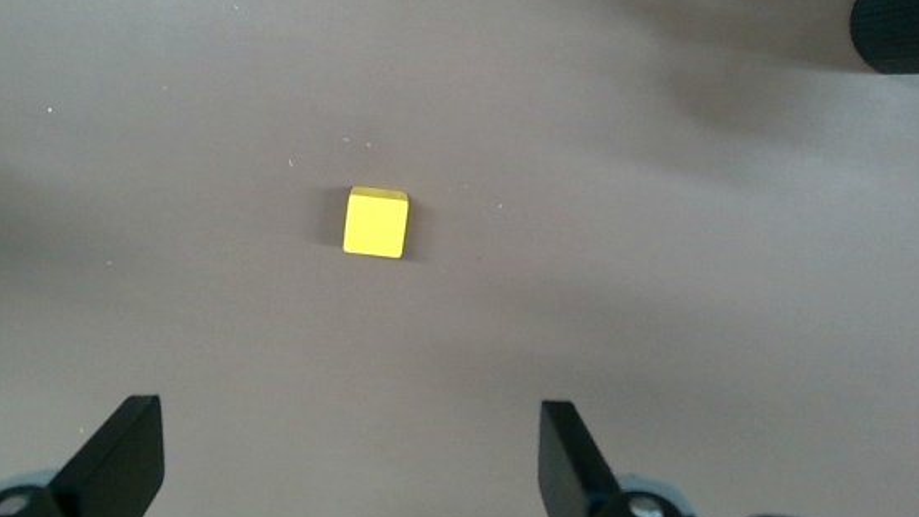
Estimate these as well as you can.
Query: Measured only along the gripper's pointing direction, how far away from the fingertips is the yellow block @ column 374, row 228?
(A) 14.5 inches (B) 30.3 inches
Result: A
